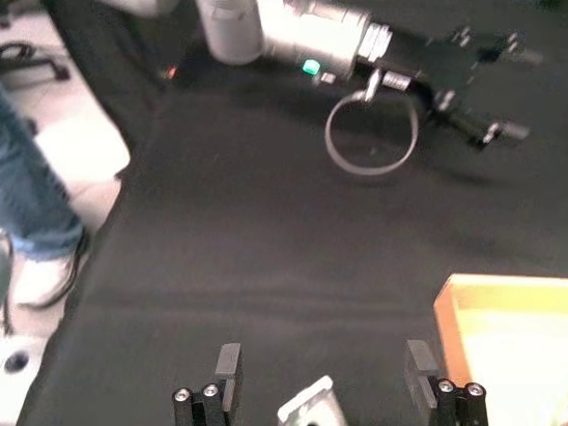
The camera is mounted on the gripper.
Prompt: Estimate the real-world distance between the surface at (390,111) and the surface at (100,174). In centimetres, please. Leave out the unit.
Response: 117

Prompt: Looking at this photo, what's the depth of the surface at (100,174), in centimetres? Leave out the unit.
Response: 138

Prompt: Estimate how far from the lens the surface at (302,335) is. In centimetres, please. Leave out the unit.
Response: 30

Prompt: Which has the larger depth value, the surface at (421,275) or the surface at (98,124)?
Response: surface at (98,124)

